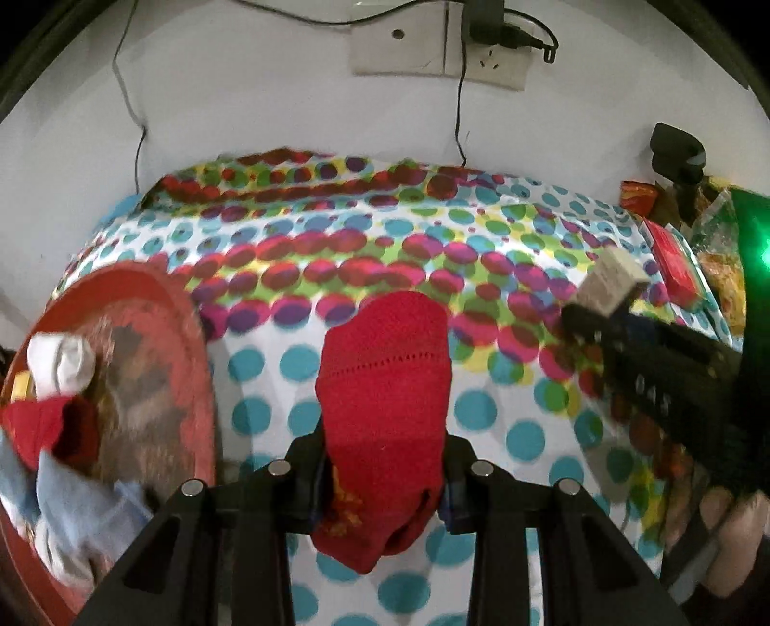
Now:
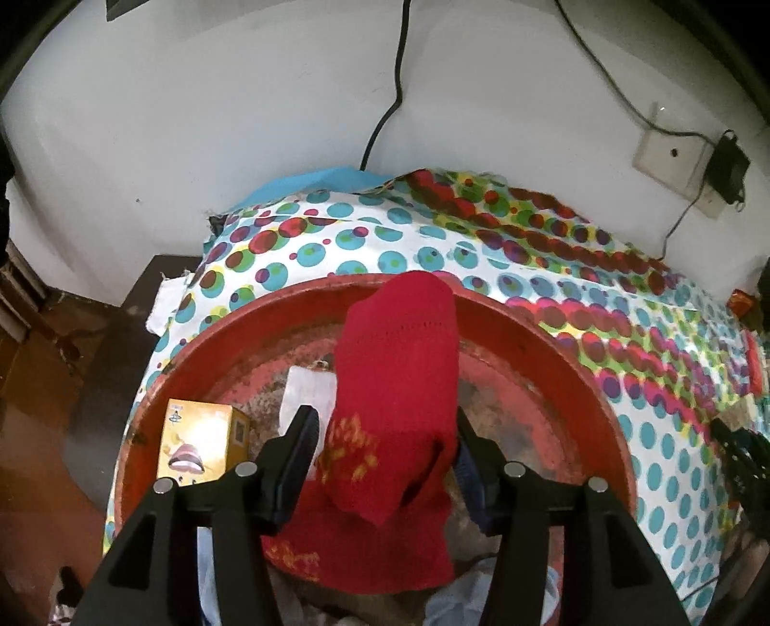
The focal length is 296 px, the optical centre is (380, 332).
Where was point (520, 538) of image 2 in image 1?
on the gripper
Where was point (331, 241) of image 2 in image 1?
[98, 256]
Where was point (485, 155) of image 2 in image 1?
[211, 142]
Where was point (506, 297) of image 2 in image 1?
[200, 257]
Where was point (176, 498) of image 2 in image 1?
on the gripper
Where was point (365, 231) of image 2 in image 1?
[117, 241]
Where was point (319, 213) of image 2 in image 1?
[102, 238]
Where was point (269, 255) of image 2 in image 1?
[72, 277]
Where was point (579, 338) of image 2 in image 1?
[262, 271]
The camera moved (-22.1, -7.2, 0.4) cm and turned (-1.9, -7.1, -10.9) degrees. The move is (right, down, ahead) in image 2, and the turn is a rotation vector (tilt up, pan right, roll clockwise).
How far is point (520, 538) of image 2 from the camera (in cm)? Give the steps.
Match in image 1: it moves with the camera, so can't triangulate
Estimated depth: about 4.5 cm
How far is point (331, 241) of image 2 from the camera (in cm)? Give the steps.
Match in image 1: (98, 256)
Lens distortion: too large to triangulate
Estimated depth: about 23.1 cm
